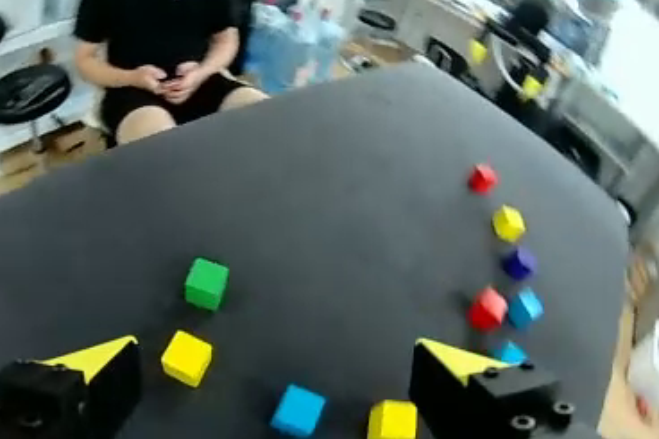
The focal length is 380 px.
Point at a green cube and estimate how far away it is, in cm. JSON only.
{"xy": [208, 275], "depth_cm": 31.9}
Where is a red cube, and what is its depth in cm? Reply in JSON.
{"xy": [486, 314], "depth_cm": 34.2}
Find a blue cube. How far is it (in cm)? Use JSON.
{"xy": [299, 409], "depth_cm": 25.0}
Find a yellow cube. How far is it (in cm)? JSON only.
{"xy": [188, 355], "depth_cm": 26.5}
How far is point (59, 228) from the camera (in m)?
0.354
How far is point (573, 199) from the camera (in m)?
0.589
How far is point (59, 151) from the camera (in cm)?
138.2
